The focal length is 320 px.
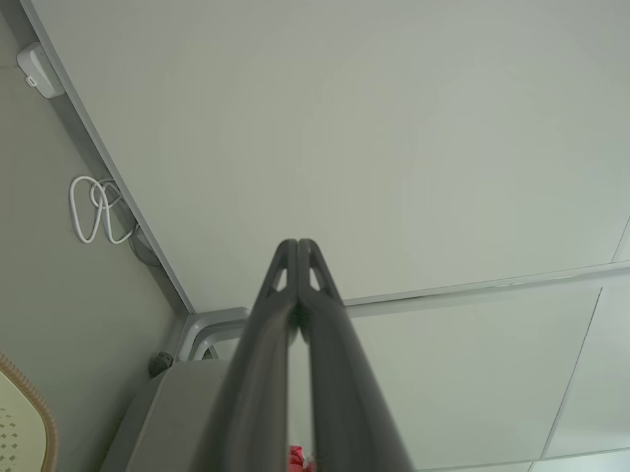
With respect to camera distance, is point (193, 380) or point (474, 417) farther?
point (474, 417)

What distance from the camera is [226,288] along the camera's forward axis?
916mm

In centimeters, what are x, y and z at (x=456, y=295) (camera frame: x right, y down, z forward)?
(39.2, 16.6, 90.4)

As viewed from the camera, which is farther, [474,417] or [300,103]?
[474,417]

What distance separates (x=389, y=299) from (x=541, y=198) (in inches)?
17.77

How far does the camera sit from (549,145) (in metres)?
0.675

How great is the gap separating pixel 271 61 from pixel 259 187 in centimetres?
26.5

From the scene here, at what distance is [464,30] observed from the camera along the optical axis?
0.564m

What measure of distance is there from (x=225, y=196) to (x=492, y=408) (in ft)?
4.130

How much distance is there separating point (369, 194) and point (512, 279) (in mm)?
478

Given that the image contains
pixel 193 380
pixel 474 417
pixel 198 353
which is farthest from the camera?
pixel 474 417

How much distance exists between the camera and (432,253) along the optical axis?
0.843 meters

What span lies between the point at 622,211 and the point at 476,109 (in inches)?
18.65

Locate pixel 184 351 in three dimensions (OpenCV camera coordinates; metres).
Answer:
(-0.370, 0.329, 0.909)

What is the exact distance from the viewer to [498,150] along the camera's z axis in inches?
26.99

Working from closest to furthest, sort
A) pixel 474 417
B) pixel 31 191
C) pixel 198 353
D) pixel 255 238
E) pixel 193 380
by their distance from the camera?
1. pixel 31 191
2. pixel 193 380
3. pixel 255 238
4. pixel 198 353
5. pixel 474 417

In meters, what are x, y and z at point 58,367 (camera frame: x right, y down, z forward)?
(-0.478, 0.247, 0.578)

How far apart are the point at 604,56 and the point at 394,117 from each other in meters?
0.398

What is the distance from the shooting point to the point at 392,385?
3.771 ft

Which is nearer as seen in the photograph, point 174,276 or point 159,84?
point 159,84

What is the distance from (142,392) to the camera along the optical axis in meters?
0.696

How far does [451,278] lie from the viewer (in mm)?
888

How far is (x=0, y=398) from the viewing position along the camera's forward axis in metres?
0.363
